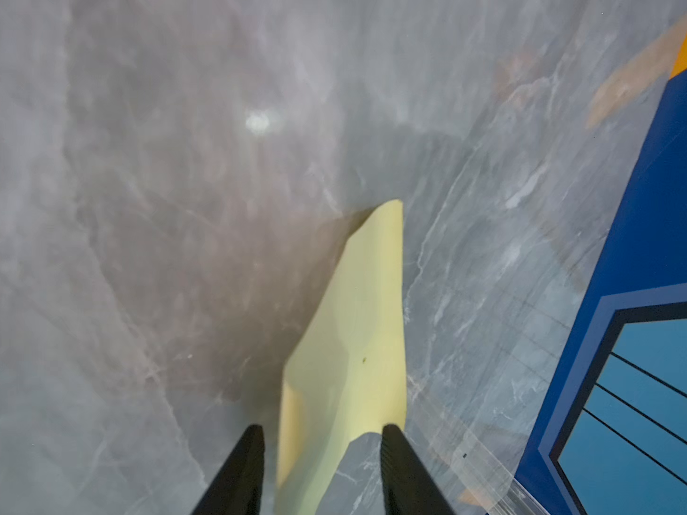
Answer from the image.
Question: Which is at a greater distance from the camera, the surface at (351, 20) or the surface at (337, 402)?
Answer: Farther: the surface at (337, 402)

Question: What's the length of the vector from the surface at (501, 105) to the surface at (322, 373)?
Answer: Best guess: 10.4 centimetres.

Question: I need to know: is the surface at (322, 373) nearer the camera than the surface at (659, 158) is? Reply YES or NO.
Answer: YES

Question: Does the surface at (361, 435) lie beyond 11 centimetres of the camera? Reply YES or NO.
Answer: YES

Question: What is the depth value of the surface at (267, 99)?
Answer: Roughly 6.7 centimetres from the viewpoint.

Question: Camera-to-surface at (501, 105) range?
Answer: Somewhere near 10.8 centimetres.

